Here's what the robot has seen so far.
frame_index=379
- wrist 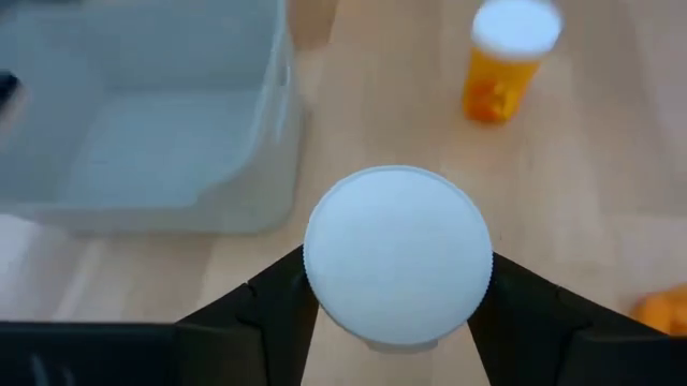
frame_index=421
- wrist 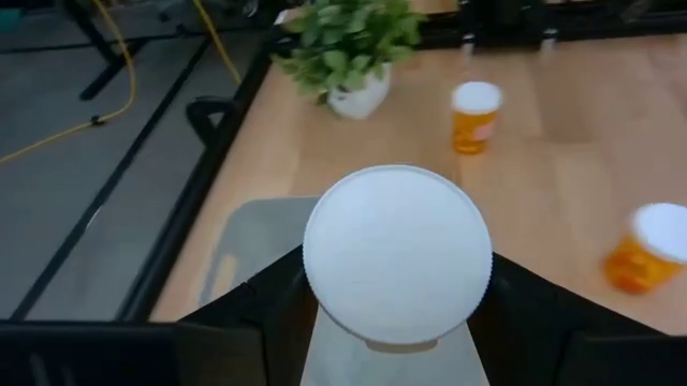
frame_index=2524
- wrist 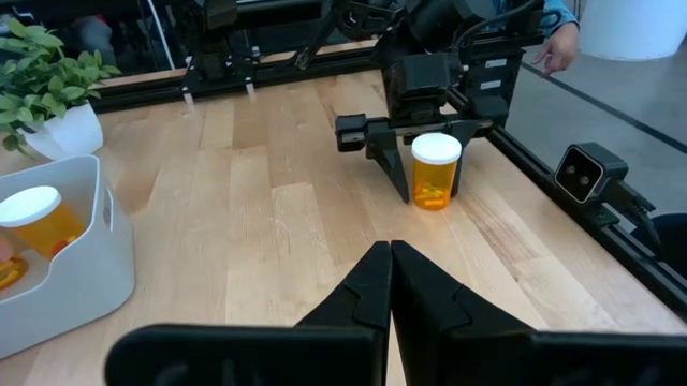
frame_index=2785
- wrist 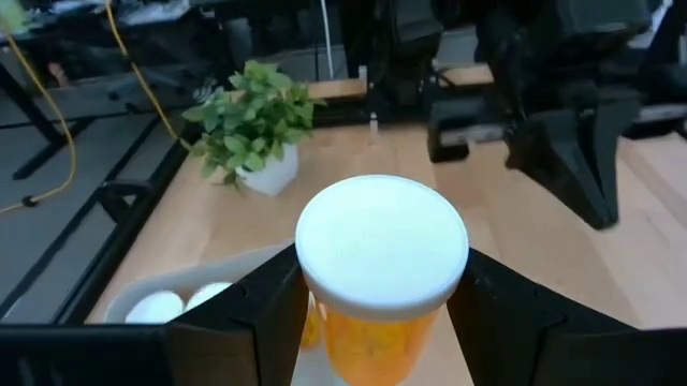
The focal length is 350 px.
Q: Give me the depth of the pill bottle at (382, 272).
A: 8.4 centimetres
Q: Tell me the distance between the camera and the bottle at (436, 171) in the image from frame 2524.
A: 32.4 centimetres
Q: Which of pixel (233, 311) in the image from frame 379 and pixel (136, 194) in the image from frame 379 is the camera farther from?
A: pixel (136, 194) in the image from frame 379
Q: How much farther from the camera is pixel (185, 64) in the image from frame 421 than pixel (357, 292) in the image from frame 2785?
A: 216.8 centimetres
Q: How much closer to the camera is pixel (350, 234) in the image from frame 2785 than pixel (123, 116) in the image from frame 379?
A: 19.0 centimetres
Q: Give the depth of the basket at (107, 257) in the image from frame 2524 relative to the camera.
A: 26.4 centimetres
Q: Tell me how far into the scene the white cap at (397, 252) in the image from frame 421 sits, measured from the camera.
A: 8.1 centimetres
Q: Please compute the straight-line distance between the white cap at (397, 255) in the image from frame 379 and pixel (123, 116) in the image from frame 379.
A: 29.0 centimetres
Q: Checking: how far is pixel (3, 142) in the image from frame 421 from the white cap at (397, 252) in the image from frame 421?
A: 285.5 centimetres
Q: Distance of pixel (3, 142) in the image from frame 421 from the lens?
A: 204.3 centimetres
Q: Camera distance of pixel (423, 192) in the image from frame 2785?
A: 10.2 centimetres
